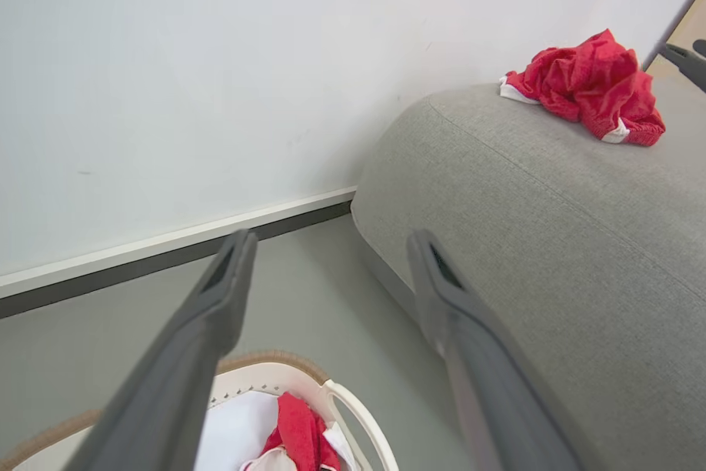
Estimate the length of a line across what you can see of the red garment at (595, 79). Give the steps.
Physical size ≈ 15.7 cm
Endpoints: (545, 50), (662, 120)
Apparent size = √((662 - 545)² + (120 - 50)²) = 136 px
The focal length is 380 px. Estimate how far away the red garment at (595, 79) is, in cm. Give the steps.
Distance = focal length × physical size / apparent size = 380 × 15.7 / 136 = 43.9 cm
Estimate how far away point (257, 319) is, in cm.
57.0
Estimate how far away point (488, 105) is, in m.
0.48
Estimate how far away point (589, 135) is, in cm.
43.7
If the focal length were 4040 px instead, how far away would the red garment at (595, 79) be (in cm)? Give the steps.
Distance = focal length × physical size / apparent size = 4040 × 15.7 / 136 = 466.4 cm
